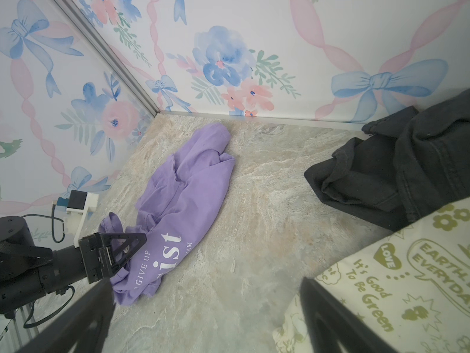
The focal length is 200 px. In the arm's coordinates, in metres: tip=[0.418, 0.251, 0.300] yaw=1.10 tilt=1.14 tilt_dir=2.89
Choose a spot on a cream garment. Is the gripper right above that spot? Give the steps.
Cream garment: at (429, 275)
Spot straight below the gripper: (283, 314)
Error right in the picture ≈ 0.166 m
Error up in the picture ≈ 0.028 m
Picture right, in the arm's axes = (cos(yaw), sin(yaw)) = (cos(1.10), sin(1.10)) = (0.454, 0.891)
Picture up, in the arm's axes = (-sin(yaw), cos(yaw)) = (-0.891, 0.454)
Move = error right · picture right + error up · picture up = 0.166 · (0.454, 0.891) + 0.028 · (-0.891, 0.454) = (0.050, 0.161) m
Goal = tip + move = (0.418, 0.251) + (0.050, 0.161) = (0.468, 0.412) m
Length of the move = √(0.050² + 0.161²) = 0.169 m
Lined up (within 0.02 m)? 0.169 ≥ 0.02, so no
